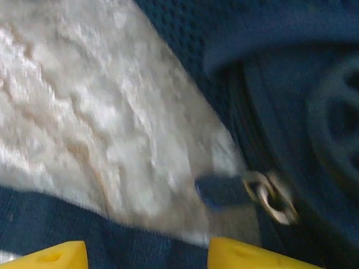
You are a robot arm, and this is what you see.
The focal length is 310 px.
Is the navy fabric backpack near x=286, y=27 still farther away than 2 centimeters along the line the tool tip is pointing?
no
Does the direction the gripper faces take it within 3 centimeters of the navy fabric backpack near x=286, y=27?
no
